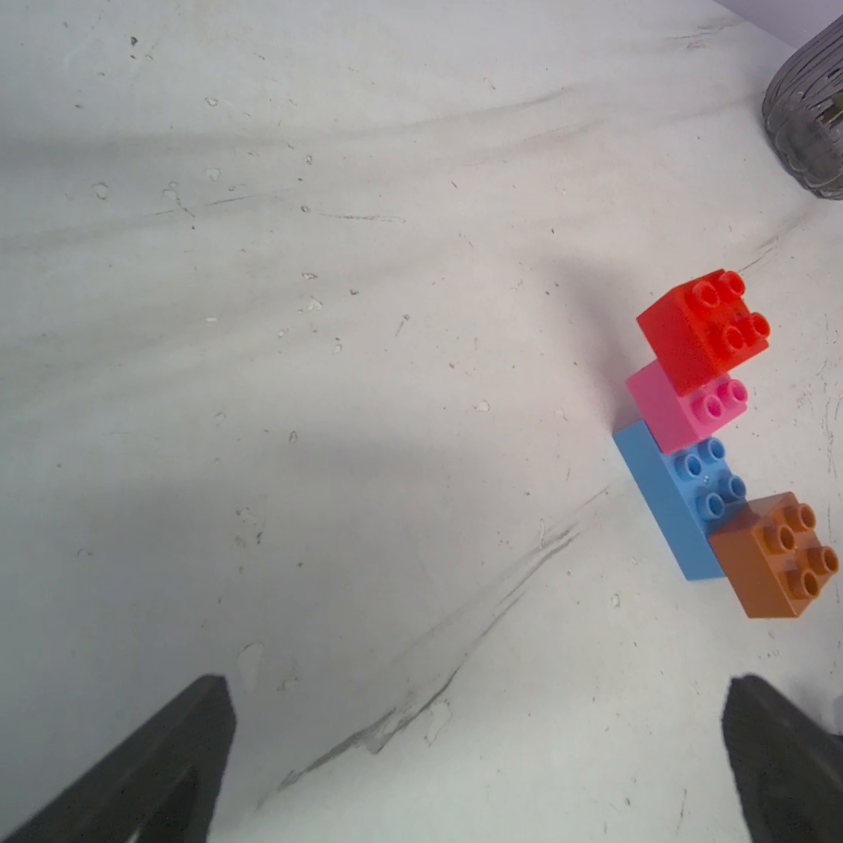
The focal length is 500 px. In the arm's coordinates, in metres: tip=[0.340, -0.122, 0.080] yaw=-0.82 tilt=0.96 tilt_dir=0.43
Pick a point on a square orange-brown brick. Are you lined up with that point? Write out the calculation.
Square orange-brown brick: at (777, 565)
Going straight down, the gripper lands at: (398, 691)
Error right in the image ≈ 0.123 m
Error up in the image ≈ 0.035 m
Image right, in the arm's axes = (cos(yaw), sin(yaw)) = (cos(-0.82), sin(-0.82)) = (0.682, -0.731)
Image up, in the arm's axes = (-sin(yaw), cos(yaw)) = (0.731, 0.682)
Move = error right · image right + error up · image up = 0.123 · (0.682, -0.731) + 0.035 · (0.731, 0.682) = (0.109, -0.066) m
Goal = tip + move = (0.340, -0.122) + (0.109, -0.066) = (0.449, -0.188) m
Distance to move = √(0.109² + (-0.066)²) = 0.127 m
Lined up (within 0.02 m)? 0.127 ≥ 0.02, so no
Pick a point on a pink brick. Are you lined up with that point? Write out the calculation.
Pink brick: at (683, 418)
Going straight down, the gripper lands at: (398, 691)
Error right in the image ≈ 0.088 m
Error up in the image ≈ 0.080 m
Image right, in the arm's axes = (cos(yaw), sin(yaw)) = (cos(-0.82), sin(-0.82)) = (0.682, -0.731)
Image up, in the arm's axes = (-sin(yaw), cos(yaw)) = (0.731, 0.682)
Move = error right · image right + error up · image up = 0.088 · (0.682, -0.731) + 0.080 · (0.731, 0.682) = (0.118, -0.010) m
Goal = tip + move = (0.340, -0.122) + (0.118, -0.010) = (0.458, -0.132) m
Distance to move = √(0.118² + (-0.010)²) = 0.118 m
Lined up (within 0.02 m)? 0.118 ≥ 0.02, so no
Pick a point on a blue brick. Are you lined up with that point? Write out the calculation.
Blue brick: at (693, 490)
Going straight down, the gripper lands at: (398, 691)
Error right in the image ≈ 0.107 m
Error up in the image ≈ 0.063 m
Image right, in the arm's axes = (cos(yaw), sin(yaw)) = (cos(-0.82), sin(-0.82)) = (0.682, -0.731)
Image up, in the arm's axes = (-sin(yaw), cos(yaw)) = (0.731, 0.682)
Move = error right · image right + error up · image up = 0.107 · (0.682, -0.731) + 0.063 · (0.731, 0.682) = (0.119, -0.035) m
Goal = tip + move = (0.340, -0.122) + (0.119, -0.035) = (0.459, -0.157) m
Distance to move = √(0.119² + (-0.035)²) = 0.124 m
Lined up (within 0.02 m)? 0.124 ≥ 0.02, so no
